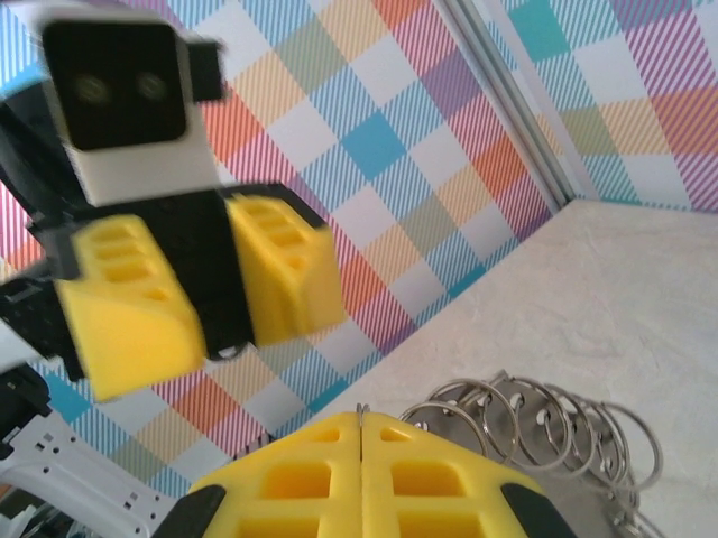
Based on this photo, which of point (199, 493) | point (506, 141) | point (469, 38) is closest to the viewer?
point (199, 493)

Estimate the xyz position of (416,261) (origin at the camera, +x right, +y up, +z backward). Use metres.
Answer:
(0.118, 0.016, -0.825)

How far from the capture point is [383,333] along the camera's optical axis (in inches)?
33.19

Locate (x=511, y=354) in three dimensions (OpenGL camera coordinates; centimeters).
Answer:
(21.2, -11.4, -59.2)

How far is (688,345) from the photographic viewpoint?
0.445m

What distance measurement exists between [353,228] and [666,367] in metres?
0.494

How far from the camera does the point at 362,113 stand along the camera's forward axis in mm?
739

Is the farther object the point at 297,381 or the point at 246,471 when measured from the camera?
the point at 297,381

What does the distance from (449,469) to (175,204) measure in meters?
0.138

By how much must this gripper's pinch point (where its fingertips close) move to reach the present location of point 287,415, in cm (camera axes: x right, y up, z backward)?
(-12.7, -24.0, -74.3)

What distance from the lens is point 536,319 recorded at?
0.614 m

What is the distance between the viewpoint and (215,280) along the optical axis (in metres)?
0.177

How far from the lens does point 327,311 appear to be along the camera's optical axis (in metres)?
0.128

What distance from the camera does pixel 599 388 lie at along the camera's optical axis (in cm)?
47.1

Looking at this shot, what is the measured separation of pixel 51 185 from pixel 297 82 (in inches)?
22.00

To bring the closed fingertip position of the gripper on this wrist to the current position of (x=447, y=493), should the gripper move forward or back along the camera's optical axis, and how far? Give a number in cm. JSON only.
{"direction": "back", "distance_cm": 2.2}

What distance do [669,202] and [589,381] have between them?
0.343m

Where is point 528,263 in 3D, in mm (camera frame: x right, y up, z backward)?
(293, 11, -734)

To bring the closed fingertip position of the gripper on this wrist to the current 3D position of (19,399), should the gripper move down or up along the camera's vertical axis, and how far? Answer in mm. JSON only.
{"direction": "down", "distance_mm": 85}

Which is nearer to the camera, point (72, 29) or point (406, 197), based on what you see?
point (72, 29)

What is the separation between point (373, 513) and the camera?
0.186 feet

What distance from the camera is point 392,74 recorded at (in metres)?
0.735

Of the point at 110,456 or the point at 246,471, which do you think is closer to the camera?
the point at 246,471

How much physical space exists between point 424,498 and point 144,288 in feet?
0.278

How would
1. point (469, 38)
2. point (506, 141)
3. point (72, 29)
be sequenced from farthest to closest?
point (506, 141)
point (469, 38)
point (72, 29)

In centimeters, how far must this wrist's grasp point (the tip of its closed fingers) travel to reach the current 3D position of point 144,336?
5.6

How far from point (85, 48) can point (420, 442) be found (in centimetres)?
14.7
